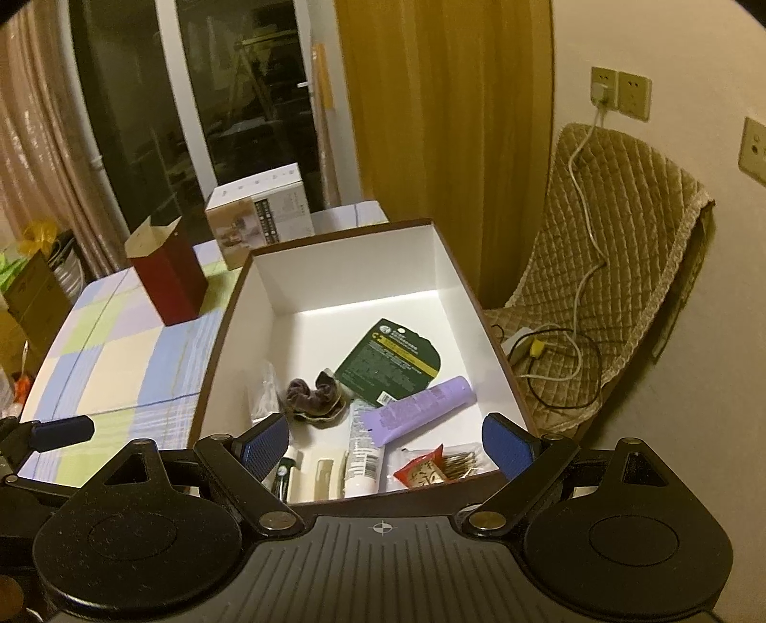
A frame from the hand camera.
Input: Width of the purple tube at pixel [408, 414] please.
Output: 3.1 centimeters
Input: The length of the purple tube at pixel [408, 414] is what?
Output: 11.0 centimeters
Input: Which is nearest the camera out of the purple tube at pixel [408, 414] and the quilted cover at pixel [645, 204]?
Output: the purple tube
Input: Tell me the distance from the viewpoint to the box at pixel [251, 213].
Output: 57.7 centimeters
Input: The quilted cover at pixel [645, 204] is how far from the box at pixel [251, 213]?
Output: 70.1 centimeters
